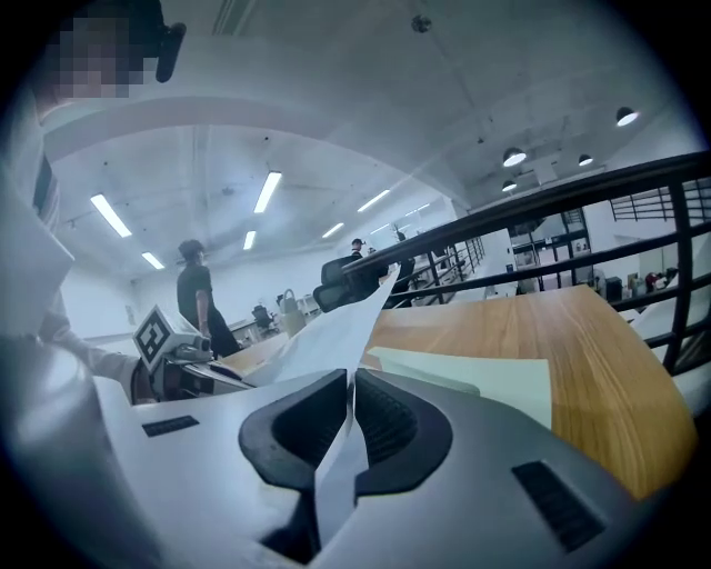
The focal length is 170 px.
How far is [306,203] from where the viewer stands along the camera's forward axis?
4.012 metres

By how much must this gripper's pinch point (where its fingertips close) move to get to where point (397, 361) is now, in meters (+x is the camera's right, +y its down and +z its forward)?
(0.070, 0.054, 0.112)

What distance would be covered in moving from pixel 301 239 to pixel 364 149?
157.33 inches

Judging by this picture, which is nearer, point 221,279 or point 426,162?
point 426,162

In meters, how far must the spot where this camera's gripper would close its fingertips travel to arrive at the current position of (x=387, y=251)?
0.712

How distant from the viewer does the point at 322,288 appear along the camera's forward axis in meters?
1.167

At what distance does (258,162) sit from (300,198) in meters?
1.436

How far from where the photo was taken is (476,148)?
8.868 ft

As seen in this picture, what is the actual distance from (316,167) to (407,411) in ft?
12.958

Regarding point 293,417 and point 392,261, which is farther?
point 392,261

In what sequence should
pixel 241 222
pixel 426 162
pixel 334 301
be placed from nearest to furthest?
pixel 334 301 < pixel 426 162 < pixel 241 222

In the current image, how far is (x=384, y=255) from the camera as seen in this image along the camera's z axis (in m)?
0.779

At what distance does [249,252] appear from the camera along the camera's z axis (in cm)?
456.2

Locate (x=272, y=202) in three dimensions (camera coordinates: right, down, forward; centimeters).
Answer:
(-184.1, -190.9, 345.8)

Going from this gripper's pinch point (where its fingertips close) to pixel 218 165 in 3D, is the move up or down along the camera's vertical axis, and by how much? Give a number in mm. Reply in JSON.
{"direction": "up", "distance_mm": 2014}

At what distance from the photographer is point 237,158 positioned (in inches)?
80.33

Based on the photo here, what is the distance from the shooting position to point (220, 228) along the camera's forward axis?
10.995 feet

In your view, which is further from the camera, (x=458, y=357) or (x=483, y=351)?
(x=483, y=351)

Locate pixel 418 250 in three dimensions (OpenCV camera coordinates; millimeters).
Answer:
(275, -143, 663)

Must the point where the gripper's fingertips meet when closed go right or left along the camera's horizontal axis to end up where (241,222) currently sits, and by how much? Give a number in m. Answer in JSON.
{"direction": "left", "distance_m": 2.709}

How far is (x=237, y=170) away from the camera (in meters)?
2.259

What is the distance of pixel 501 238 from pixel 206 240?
29.238 feet

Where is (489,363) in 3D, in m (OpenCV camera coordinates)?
(0.150, 0.086, 0.143)

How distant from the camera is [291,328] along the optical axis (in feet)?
2.025

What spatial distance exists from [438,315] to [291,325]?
516 mm

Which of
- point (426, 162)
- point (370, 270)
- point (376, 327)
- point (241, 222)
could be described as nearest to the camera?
point (376, 327)

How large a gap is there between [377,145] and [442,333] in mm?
1982
